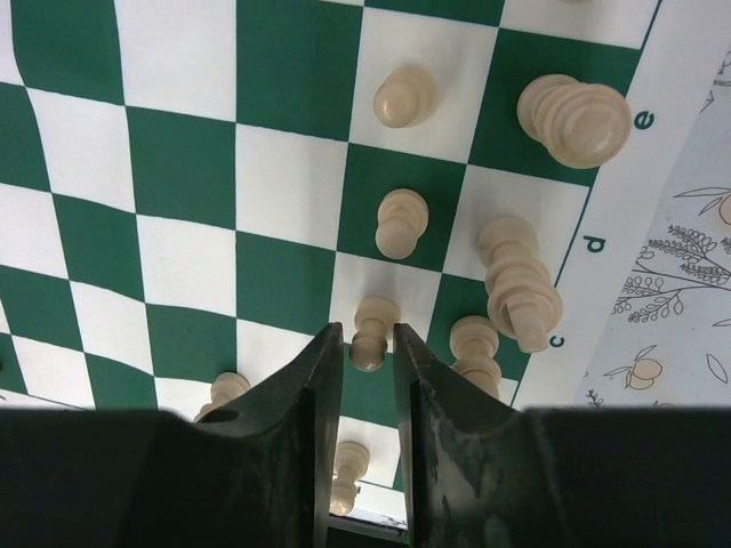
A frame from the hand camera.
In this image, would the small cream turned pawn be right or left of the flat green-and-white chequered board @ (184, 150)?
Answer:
right
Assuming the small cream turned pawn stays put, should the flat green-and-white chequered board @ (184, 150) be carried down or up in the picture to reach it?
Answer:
down
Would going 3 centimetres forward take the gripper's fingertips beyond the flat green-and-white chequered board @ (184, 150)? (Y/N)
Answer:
N
